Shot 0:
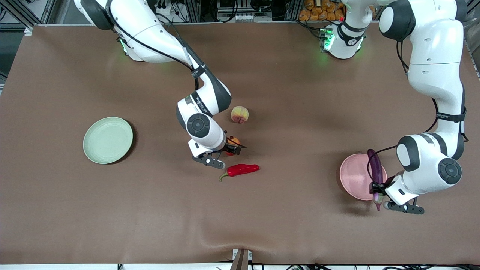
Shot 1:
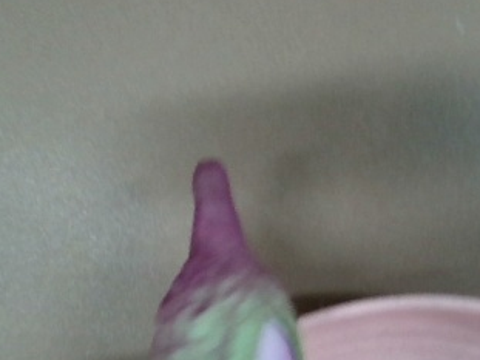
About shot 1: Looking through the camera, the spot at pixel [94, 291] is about 18.6 cm away.
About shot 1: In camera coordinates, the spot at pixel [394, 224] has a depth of 18.5 cm.
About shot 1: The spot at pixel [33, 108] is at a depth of 18.7 cm.
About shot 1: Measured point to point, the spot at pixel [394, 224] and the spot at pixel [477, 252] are 2.8 cm apart.
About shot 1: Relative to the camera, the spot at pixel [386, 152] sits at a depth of 18.5 cm.
